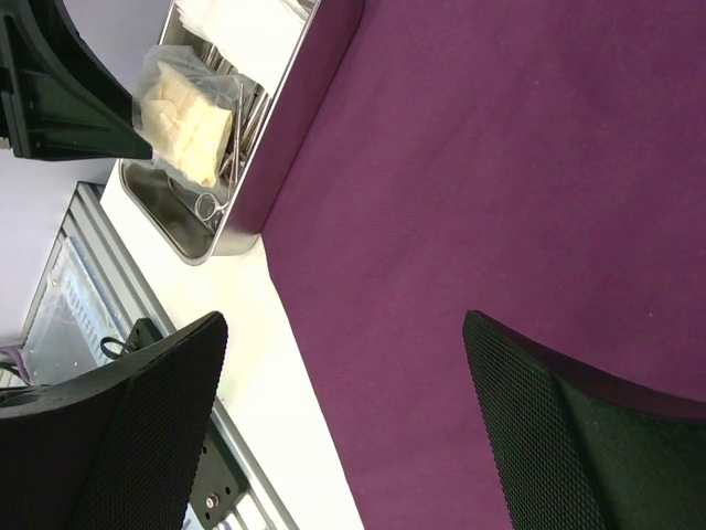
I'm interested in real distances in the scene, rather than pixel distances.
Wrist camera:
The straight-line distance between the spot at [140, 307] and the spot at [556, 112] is 41.2 cm.
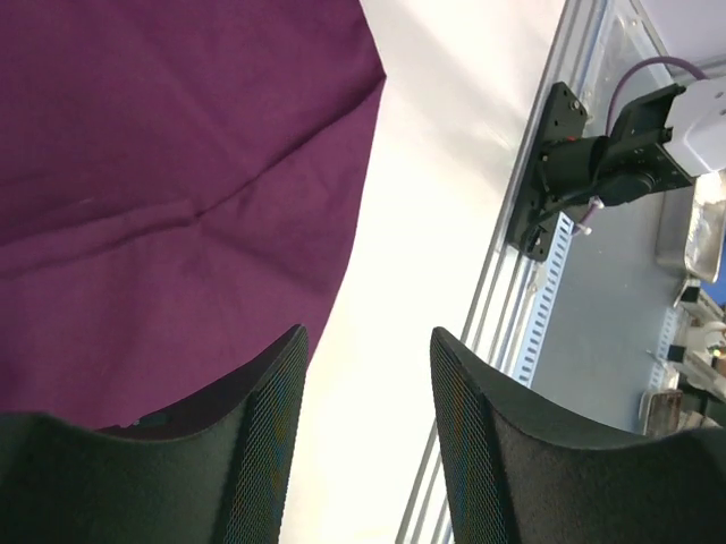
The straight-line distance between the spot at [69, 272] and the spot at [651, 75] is 76.0 cm.
